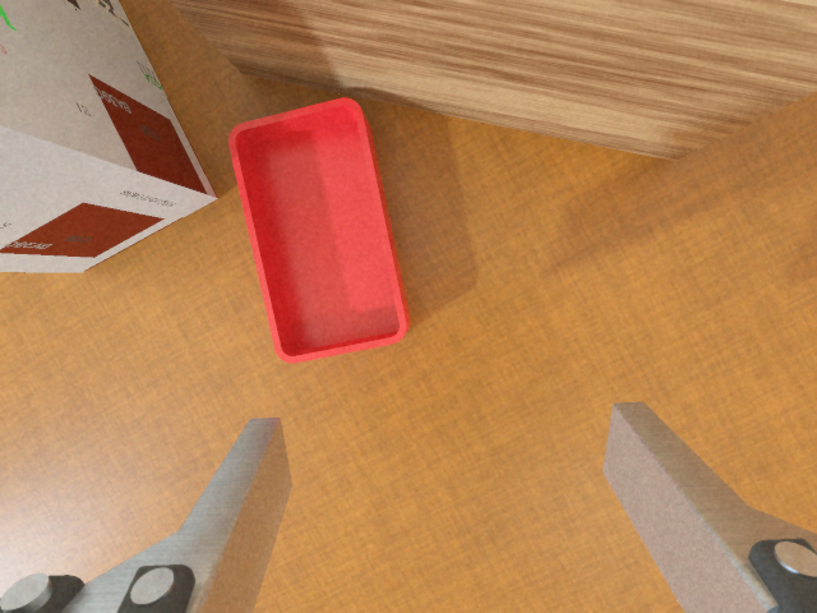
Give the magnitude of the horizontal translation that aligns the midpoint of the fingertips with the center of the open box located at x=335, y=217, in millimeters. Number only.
58
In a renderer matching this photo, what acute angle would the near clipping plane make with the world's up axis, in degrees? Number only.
84
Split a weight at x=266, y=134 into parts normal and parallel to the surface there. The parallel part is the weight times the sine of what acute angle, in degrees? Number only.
89
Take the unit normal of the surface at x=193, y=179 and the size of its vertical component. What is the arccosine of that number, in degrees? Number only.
90
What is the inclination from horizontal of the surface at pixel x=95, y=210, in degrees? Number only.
90
